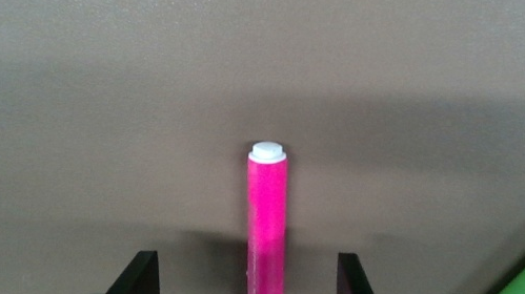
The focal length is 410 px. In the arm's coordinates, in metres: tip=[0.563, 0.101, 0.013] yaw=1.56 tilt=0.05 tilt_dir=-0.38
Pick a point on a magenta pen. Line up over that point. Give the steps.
Magenta pen: at (267, 159)
Spot straight below the gripper: (252, 263)
Error right in the picture ≈ 0.007 m
Error up in the picture ≈ 0.045 m
Picture right, in the arm's axes = (cos(yaw), sin(yaw)) = (cos(1.56), sin(1.56)) = (0.011, 1.000)
Picture up, in the arm's axes = (-sin(yaw), cos(yaw)) = (-1.000, 0.011)
Move = error right · picture right + error up · picture up = 0.007 · (0.011, 1.000) + 0.045 · (-1.000, 0.011) = (-0.045, 0.007) m
Goal = tip + move = (0.563, 0.101) + (-0.045, 0.007) = (0.518, 0.108) m
Length of the move = √((-0.045)² + 0.007²) = 0.046 m
Lined up before the move (within 0.02 m)? 0.046 ≥ 0.02, so no
